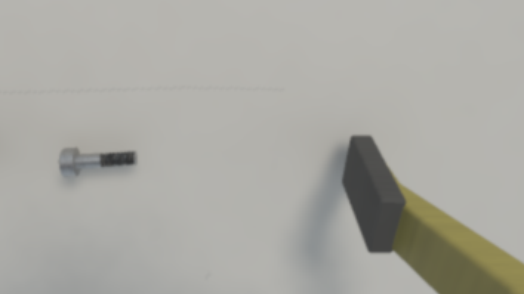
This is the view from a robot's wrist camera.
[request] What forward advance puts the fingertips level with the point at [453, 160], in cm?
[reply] 0.5 centimeters
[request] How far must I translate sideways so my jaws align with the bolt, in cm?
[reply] left: 1.8 centimeters
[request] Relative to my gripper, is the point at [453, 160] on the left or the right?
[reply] right
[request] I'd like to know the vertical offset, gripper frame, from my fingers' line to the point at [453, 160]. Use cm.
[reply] down: 0.5 centimeters
